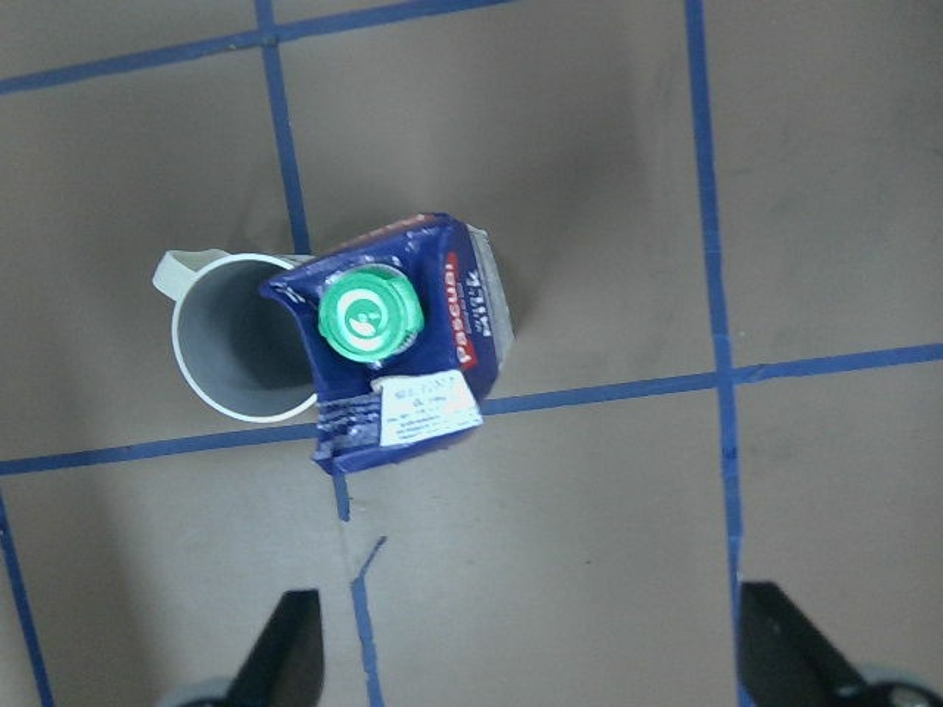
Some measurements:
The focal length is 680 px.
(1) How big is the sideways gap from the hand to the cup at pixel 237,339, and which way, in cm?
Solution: Roughly 14.6 cm to the left for the cup at pixel 237,339.
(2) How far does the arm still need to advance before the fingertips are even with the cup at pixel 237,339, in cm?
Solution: 23.0 cm in the pointing direction.
